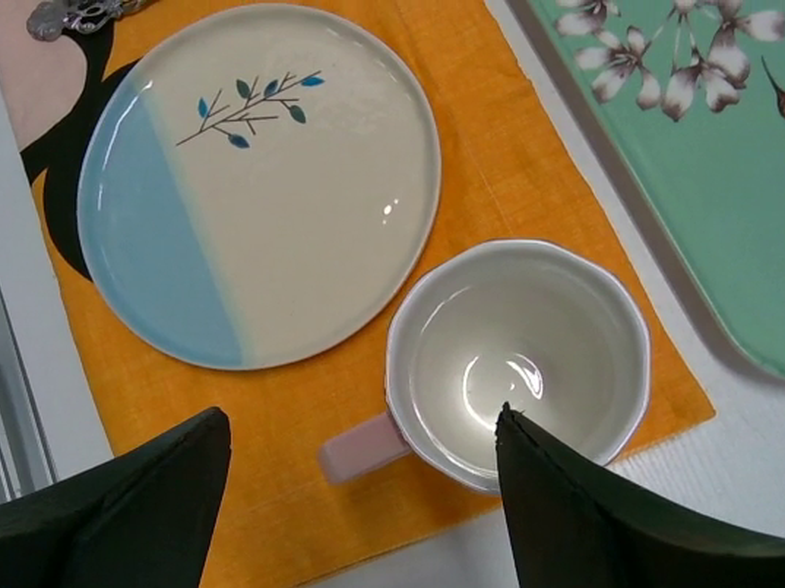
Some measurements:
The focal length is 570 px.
the plate seen at x=260, y=186 distance along gripper axis (cm): 19.3
distance from fingertips to the teal tray seen at x=741, y=171 (cm): 25.1
which closer to hand, the orange placemat seen at x=290, y=530 or the mug seen at x=518, y=322: mug
required lateral move for the plate seen at x=260, y=186: left
